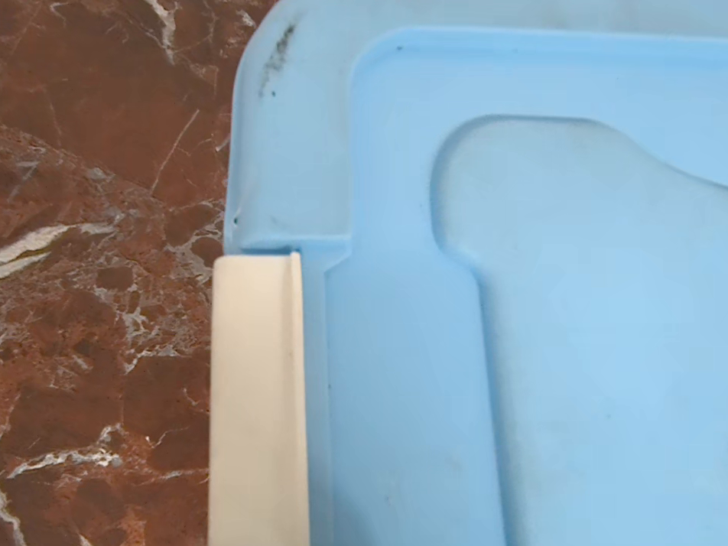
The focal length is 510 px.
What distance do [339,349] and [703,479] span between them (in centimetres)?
8.8

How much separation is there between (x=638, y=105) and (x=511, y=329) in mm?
69

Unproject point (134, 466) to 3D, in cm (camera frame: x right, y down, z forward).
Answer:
(-11.9, 9.3, 24.6)

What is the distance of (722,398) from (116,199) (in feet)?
0.933

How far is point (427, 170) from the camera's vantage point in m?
0.130

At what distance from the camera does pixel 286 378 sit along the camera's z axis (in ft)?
0.324

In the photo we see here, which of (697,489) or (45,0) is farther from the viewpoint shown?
(45,0)

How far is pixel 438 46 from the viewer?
0.136m

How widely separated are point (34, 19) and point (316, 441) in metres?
0.344

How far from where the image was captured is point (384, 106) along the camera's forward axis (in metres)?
0.132

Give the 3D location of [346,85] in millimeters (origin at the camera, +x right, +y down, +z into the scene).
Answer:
(-5, -40, 123)

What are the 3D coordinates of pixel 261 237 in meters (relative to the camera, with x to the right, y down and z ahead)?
(-0.022, -0.007, 0.108)

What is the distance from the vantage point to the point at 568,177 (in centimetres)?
13.9

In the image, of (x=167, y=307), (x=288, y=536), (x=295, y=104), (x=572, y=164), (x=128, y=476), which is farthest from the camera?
(x=167, y=307)

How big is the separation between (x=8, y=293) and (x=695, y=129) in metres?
0.303

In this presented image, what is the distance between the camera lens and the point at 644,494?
4.75 inches

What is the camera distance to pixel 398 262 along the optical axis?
4.80 inches

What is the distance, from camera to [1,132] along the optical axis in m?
0.284

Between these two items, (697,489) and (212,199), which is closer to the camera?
(697,489)

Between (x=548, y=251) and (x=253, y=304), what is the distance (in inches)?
2.88

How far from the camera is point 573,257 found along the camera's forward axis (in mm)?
133

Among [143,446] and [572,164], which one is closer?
[572,164]

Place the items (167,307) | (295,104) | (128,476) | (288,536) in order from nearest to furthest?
(288,536), (295,104), (128,476), (167,307)
